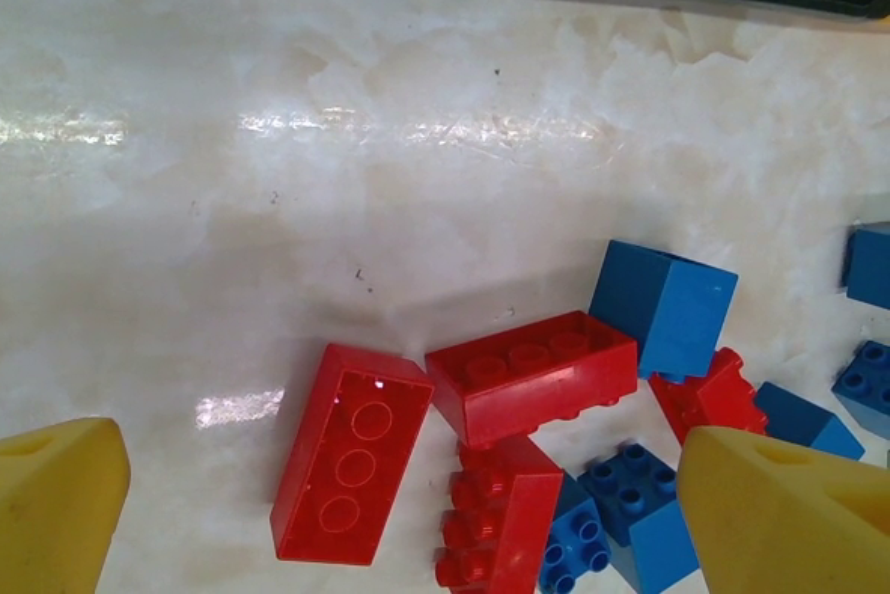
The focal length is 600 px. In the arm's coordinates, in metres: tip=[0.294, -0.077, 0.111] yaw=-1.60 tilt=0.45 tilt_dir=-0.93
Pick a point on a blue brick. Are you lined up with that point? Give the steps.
Blue brick: pixel (664, 299)
Where the gripper would land: (290, 292)
Gap right in the picture ≈ 0.117 m
Gap up in the picture ≈ -0.005 m
Picture right, in the arm's axes = (cos(yaw), sin(yaw)) = (cos(-1.60), sin(-1.60)) = (-0.029, -1.000)
Picture up, in the arm's axes = (-sin(yaw), cos(yaw)) = (1.000, -0.029)
Move = gap right × picture right + gap up × picture up = 0.117 × (-0.029, -1.000) + (-0.005) × (1.000, -0.029) = (-0.008, -0.117) m
Target = tip + move = (0.294, -0.077) + (-0.008, -0.117) = (0.286, -0.194) m
Length of the move = √((-0.008)² + (-0.117)²) = 0.117 m
Lined up (within 0.02 m)? 0.117 ≥ 0.02, so no
